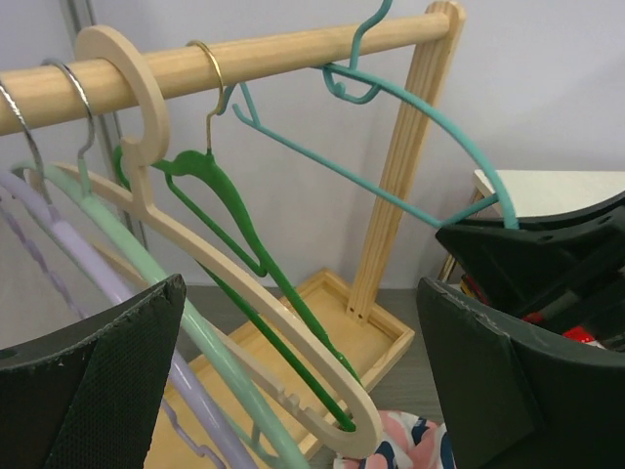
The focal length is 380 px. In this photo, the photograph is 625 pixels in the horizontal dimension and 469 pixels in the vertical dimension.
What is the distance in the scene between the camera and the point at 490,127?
2.150 ft

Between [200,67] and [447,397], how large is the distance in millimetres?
217

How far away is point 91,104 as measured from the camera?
0.191m

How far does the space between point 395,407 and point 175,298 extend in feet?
2.056

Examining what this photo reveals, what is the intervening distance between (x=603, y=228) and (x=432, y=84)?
1.076ft

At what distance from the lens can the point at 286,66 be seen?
279mm

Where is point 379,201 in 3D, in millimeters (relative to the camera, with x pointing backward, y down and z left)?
(-614, -56, -105)

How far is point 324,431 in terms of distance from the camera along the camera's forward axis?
24.4 cm

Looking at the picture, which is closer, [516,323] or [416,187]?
[516,323]

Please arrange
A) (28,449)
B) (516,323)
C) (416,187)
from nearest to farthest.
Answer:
(28,449) < (516,323) < (416,187)

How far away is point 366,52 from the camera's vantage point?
0.345 meters

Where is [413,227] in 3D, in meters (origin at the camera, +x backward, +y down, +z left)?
(-0.784, -0.019, -0.204)

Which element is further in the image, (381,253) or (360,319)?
(360,319)

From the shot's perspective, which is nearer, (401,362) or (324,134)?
(324,134)

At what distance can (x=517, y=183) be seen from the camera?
1.980ft

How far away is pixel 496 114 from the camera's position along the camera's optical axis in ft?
2.106

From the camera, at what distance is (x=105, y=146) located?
60.8cm

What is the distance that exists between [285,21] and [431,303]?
1.716ft

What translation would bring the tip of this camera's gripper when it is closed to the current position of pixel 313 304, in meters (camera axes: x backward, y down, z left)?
(-0.666, 0.125, -0.004)

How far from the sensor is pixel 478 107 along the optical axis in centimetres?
63.3

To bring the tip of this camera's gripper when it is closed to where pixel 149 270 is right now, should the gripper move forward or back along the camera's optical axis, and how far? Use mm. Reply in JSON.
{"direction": "forward", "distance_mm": 63}

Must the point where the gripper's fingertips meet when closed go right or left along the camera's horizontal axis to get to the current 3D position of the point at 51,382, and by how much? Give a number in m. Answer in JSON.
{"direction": "left", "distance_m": 0.045}

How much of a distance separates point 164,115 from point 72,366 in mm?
156

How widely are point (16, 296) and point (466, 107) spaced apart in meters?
0.678

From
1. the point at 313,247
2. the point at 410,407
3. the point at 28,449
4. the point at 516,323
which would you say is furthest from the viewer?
the point at 313,247

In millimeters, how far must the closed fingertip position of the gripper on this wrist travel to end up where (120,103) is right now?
143

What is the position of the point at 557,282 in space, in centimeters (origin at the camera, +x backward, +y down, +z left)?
(-22.8, 2.8, -14.6)
